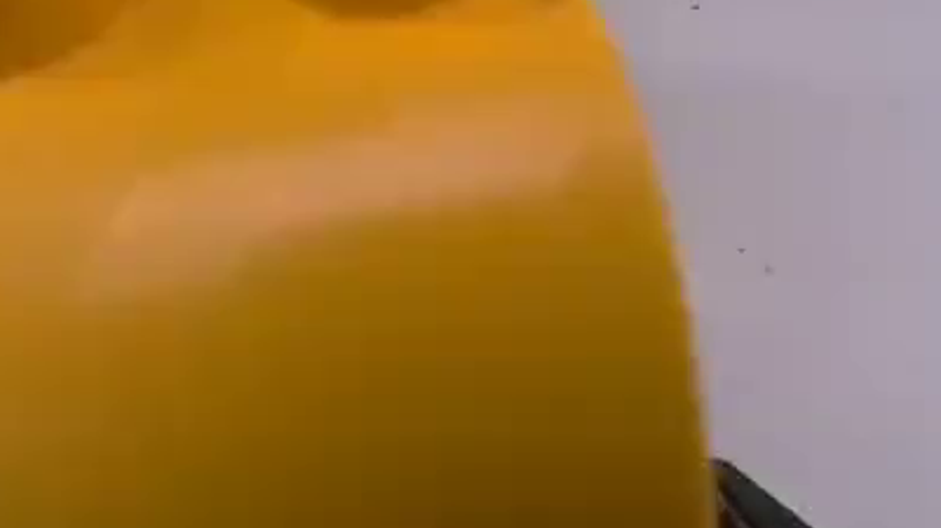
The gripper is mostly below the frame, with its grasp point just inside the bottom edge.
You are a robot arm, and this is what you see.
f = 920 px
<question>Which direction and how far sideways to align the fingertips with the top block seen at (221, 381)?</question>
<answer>The side offset from the fingertips to the top block seen at (221, 381) works out to 0.8 centimetres to the left.</answer>
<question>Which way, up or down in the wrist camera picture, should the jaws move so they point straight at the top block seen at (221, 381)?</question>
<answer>In image space, the end effector points at the top block seen at (221, 381) after moving up.</answer>
